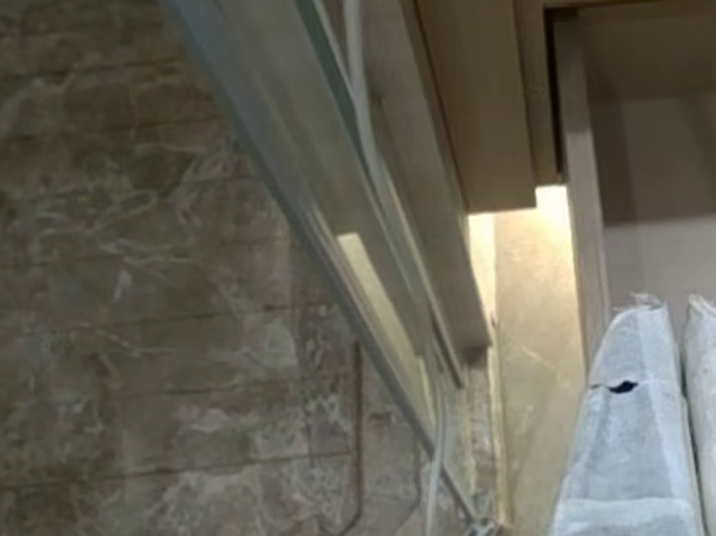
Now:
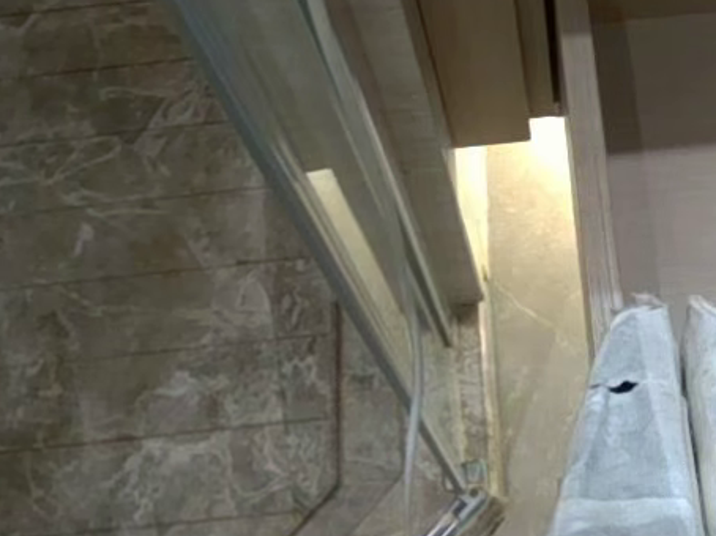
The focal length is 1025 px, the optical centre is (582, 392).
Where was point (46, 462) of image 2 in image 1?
[92, 493]
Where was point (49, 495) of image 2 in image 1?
[95, 523]
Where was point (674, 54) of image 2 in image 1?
[664, 133]
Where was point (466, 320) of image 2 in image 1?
[476, 364]
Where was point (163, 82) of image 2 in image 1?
[194, 138]
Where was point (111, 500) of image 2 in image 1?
[152, 527]
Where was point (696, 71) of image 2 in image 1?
[684, 149]
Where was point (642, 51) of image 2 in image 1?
[636, 130]
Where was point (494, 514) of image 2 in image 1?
out of view
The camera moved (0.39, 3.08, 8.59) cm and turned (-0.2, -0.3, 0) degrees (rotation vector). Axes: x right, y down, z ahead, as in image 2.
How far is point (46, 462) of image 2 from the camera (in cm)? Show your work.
Same point in image 1: (92, 493)
Lens distortion: small
Corrected for the turn = (92, 493) rotated by (0.2, 0.3, 0) degrees = (99, 489)
Shift in x = 99 - 46 = 53 px
Pixels from centre = 99 - 582 = -483 px
Depth = (focal length · move right - pixels from centre · move ahead) / shift = (1025 · 0.39 - (-483) · 8.59) / 53 = (399.75 - (-4148.97)) / 53 = 4548.72 / 53 = 85.8 cm
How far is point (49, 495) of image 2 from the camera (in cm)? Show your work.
Same point in image 1: (95, 523)
Lens distortion: small
Corrected for the turn = (95, 523) rotated by (0.2, 0.3, 0) degrees = (102, 519)
Shift in x = 102 - 49 = 53 px
Pixels from centre = 102 - 582 = -480 px
Depth = (focal length · move right - pixels from centre · move ahead) / shift = (1025 · 0.39 - (-480) · 8.59) / 53 = (399.75 - (-4123.2)) / 53 = 4522.95 / 53 = 85.3 cm
